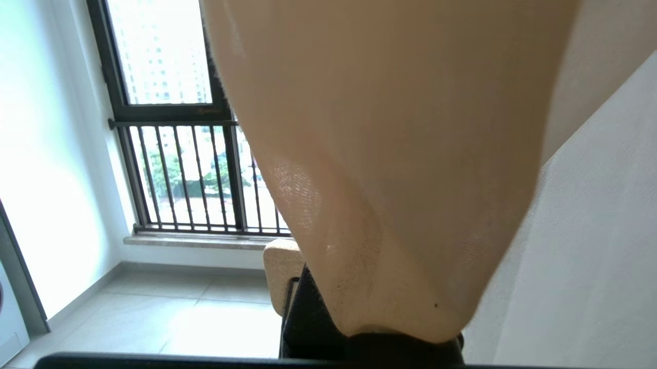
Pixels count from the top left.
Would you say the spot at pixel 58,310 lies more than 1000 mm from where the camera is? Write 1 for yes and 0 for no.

1

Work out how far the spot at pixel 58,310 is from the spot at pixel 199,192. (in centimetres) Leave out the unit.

105.1

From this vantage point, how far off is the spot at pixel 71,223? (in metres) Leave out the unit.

2.010

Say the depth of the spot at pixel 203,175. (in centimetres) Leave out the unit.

221.7

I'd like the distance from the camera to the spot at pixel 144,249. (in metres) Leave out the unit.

2.304

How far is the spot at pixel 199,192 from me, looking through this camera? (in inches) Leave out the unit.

89.3

